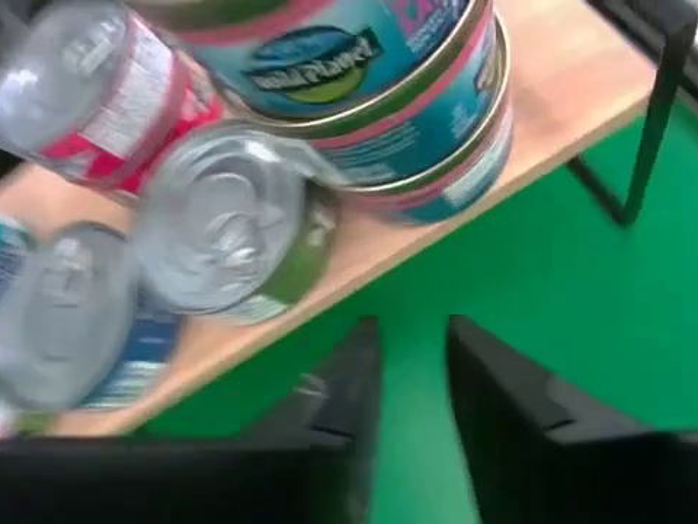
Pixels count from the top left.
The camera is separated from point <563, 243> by 31.0 cm.
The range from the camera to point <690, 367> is 25.9 cm.
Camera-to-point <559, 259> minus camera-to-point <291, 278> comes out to 12.0 cm.
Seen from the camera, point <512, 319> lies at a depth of 31.0 cm.
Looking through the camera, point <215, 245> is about 19.4 cm away.
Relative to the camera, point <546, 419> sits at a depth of 6.0 cm.
